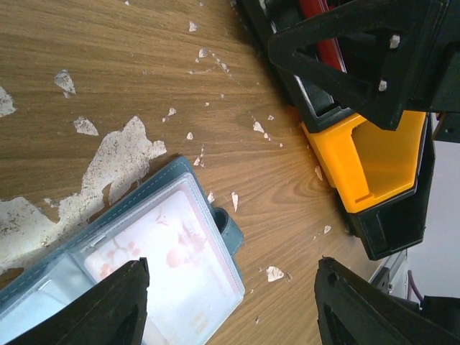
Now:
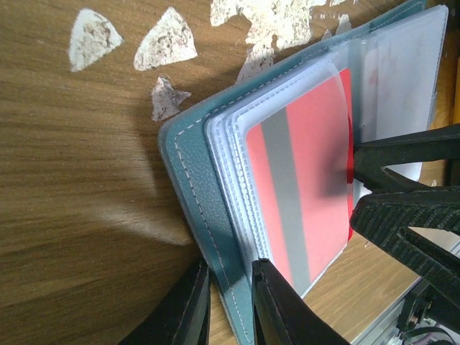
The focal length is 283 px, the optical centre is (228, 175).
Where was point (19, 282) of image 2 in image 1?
out of view
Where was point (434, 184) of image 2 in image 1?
[329, 228]
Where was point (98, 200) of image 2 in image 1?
out of view
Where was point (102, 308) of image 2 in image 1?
out of view
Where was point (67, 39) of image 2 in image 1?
out of view
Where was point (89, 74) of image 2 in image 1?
out of view
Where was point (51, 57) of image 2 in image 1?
out of view
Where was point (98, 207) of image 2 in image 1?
out of view
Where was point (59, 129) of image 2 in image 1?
out of view
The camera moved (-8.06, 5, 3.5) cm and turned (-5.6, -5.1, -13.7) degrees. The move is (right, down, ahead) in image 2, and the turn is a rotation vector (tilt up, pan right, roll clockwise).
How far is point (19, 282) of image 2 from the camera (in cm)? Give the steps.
Same point in image 1: out of view, so can't triangulate
Estimated depth ≈ 6.1 cm
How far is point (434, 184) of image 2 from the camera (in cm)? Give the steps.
Same point in image 1: (329, 228)
Lens distortion: small
With the camera's turn undone = (329, 228) rotated by (5.6, 5.1, 13.7) degrees = (343, 227)
Disparity in x = 343 − 434 = -91 px
Pixels from centre = 343 − 228 = 115 px
Depth = (focal length × move right − pixels from centre × move ahead) / disparity = (283 × (-8.06) − 115 × 3.5) / (-91) = (-2280.98 − 402.5) / (-91) = -2683.48 / (-91) = 29.5 cm
